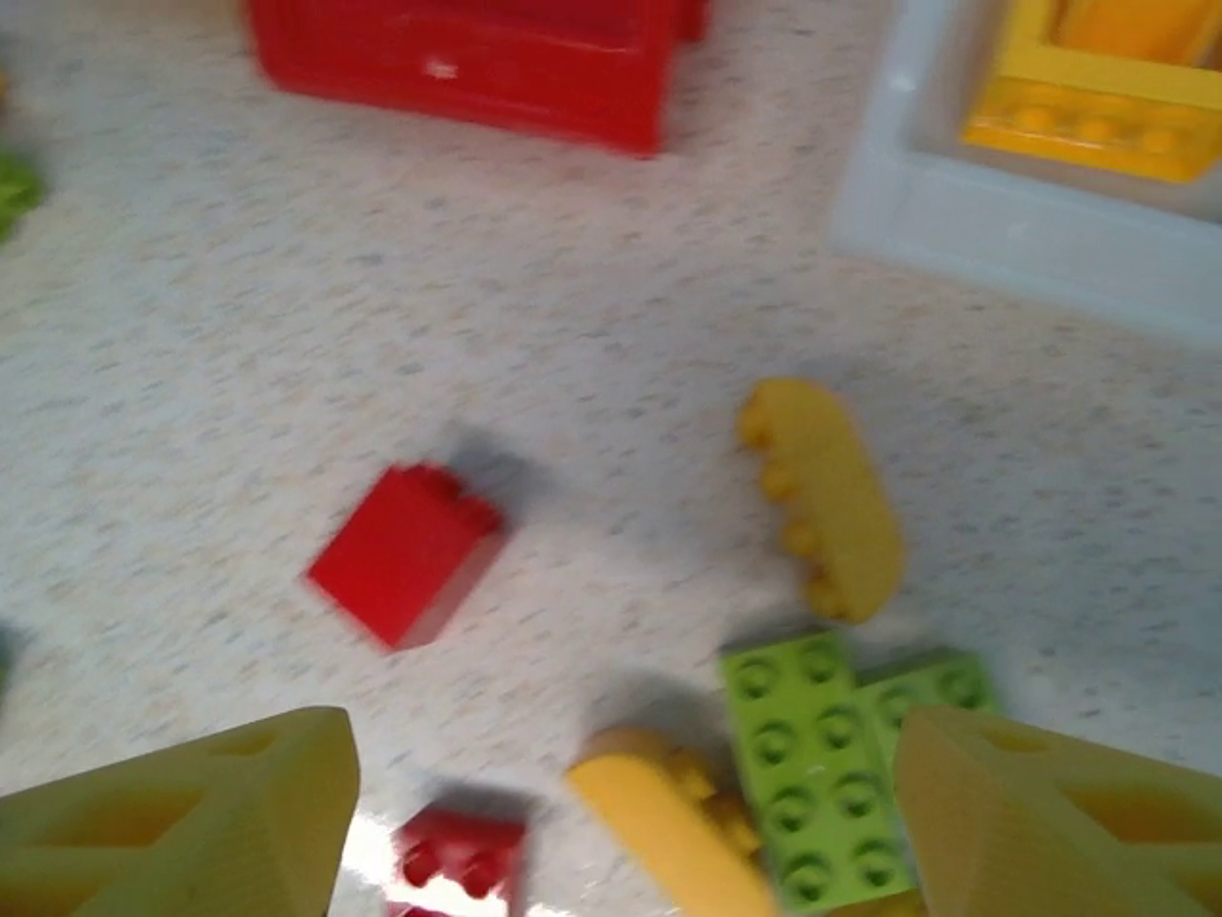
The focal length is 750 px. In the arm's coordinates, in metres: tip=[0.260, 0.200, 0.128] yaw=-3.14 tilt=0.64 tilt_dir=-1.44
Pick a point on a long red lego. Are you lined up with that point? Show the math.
Long red lego: pixel (422, 539)
Going straight down, the gripper lands at: (665, 663)
Offset right in the image ≈ -0.059 m
Offset up in the image ≈ 0.033 m
Image right, in the arm's axes = (cos(yaw), sin(yaw)) = (cos(-3.14), sin(-3.14)) = (-1.000, -0.002)
Image up, in the arm's axes = (-sin(yaw), cos(yaw)) = (0.002, -1.000)
Move = offset right × image right + offset up × image up = -0.059 × (-1.000, -0.002) + 0.033 × (0.002, -1.000) = (0.059, -0.033) m
New position = tip + move = (0.260, 0.200) + (0.059, -0.033) = (0.319, 0.167) m
Length of the move = √(0.059² + (-0.033)²) = 0.068 m
Lined up (within 0.02 m)? 0.068 ≥ 0.02, so no
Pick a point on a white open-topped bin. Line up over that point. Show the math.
White open-topped bin: pixel (1114, 247)
Going straight down, the gripper lands at: (665, 663)
Offset right in the image ≈ 0.107 m
Offset up in the image ≈ 0.097 m
Image right, in the arm's axes = (cos(yaw), sin(yaw)) = (cos(-3.14), sin(-3.14)) = (-1.000, -0.002)
Image up, in the arm's axes = (-sin(yaw), cos(yaw)) = (0.002, -1.000)
Move = offset right × image right + offset up × image up = 0.107 × (-1.000, -0.002) + 0.097 × (0.002, -1.000) = (-0.107, -0.097) m
New position = tip + move = (0.260, 0.200) + (-0.107, -0.097) = (0.153, 0.103) m
Length of the move = √((-0.107)² + (-0.097)²) = 0.144 m
Lined up to begin with (within 0.02 m)? 0.144 ≥ 0.02, so no
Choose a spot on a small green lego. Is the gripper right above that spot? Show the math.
Small green lego: pixel (816, 788)
Going straight down, the gripper lands at: (665, 663)
Offset right in the image ≈ 0.037 m
Offset up in the image ≈ -0.028 m
Image right, in the arm's axes = (cos(yaw), sin(yaw)) = (cos(-3.14), sin(-3.14)) = (-1.000, -0.002)
Image up, in the arm's axes = (-sin(yaw), cos(yaw)) = (0.002, -1.000)
Move = offset right × image right + offset up × image up = 0.037 × (-1.000, -0.002) + (-0.028) × (0.002, -1.000) = (-0.037, 0.028) m
New position = tip + move = (0.260, 0.200) + (-0.037, 0.028) = (0.223, 0.228) m
Length of the move = √((-0.037)² + 0.028²) = 0.046 m
Lined up (within 0.02 m)? 0.046 ≥ 0.02, so no
